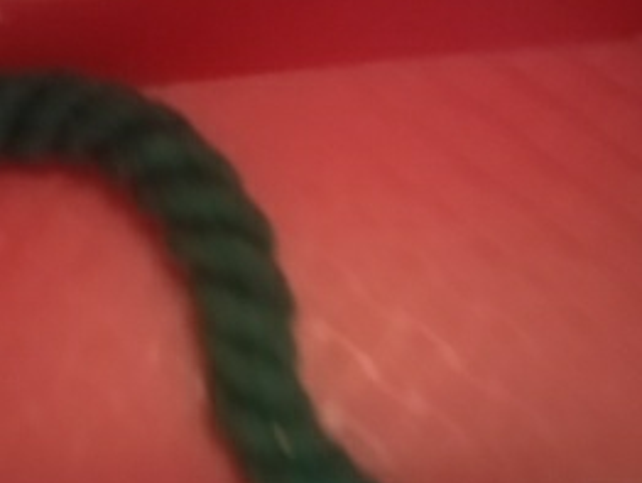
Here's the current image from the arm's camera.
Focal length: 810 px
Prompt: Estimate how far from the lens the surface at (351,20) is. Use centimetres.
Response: 11.4cm

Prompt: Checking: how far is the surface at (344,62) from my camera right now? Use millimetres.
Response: 120mm

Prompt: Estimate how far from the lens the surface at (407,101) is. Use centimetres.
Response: 12.0cm

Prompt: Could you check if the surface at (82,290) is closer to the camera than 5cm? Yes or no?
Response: No

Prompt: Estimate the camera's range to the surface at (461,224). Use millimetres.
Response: 116mm

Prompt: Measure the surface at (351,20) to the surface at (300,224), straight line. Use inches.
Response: 1.1in

